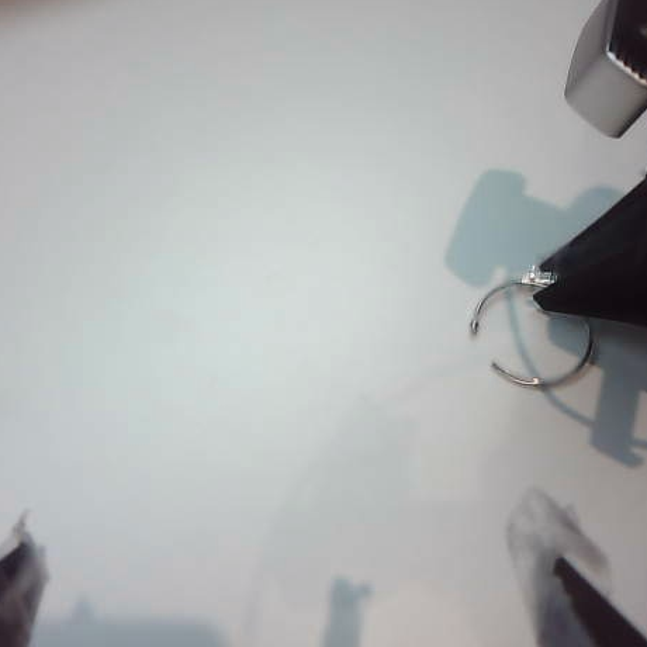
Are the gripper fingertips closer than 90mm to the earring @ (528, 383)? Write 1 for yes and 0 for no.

0

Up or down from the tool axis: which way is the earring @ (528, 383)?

down

